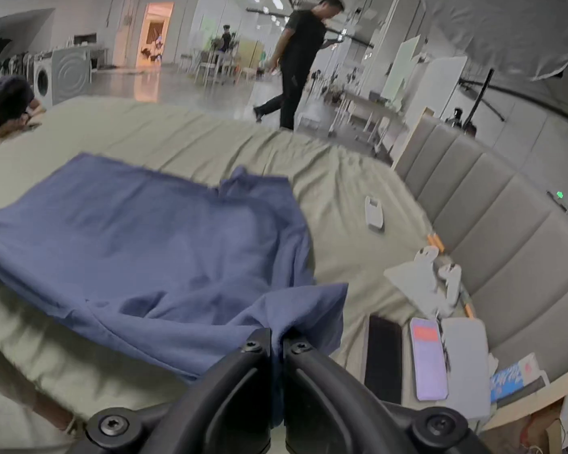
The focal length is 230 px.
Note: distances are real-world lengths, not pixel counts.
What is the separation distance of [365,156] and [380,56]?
5224 mm

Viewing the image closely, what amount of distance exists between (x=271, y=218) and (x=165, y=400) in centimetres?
36.5

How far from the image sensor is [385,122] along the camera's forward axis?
3738 mm

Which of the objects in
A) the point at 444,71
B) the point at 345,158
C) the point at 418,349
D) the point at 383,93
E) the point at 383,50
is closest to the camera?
the point at 418,349

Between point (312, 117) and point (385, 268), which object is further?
point (312, 117)

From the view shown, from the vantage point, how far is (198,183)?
0.503 metres

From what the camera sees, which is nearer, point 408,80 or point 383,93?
point 408,80

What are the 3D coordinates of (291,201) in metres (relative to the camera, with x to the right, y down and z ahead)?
(0.017, -0.061, 0.542)

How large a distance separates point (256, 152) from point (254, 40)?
6991 millimetres

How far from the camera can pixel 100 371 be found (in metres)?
0.176

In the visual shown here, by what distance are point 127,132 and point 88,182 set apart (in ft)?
1.098

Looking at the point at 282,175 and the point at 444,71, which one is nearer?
the point at 282,175

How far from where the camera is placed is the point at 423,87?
252.5 centimetres

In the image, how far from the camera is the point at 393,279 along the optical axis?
0.450 metres

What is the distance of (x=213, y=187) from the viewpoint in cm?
51.3

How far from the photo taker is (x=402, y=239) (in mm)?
590

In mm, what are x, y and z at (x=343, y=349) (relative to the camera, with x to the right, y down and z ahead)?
(90, 182, 302)

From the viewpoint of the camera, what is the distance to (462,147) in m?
0.609

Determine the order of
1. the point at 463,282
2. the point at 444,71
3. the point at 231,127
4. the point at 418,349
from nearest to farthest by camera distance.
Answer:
the point at 418,349 < the point at 463,282 < the point at 231,127 < the point at 444,71

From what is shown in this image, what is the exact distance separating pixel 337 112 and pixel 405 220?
17.472 feet

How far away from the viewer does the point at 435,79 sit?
2.172m

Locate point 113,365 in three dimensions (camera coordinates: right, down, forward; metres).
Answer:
(-0.205, 0.165, 0.190)

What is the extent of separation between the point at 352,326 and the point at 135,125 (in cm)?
93.3
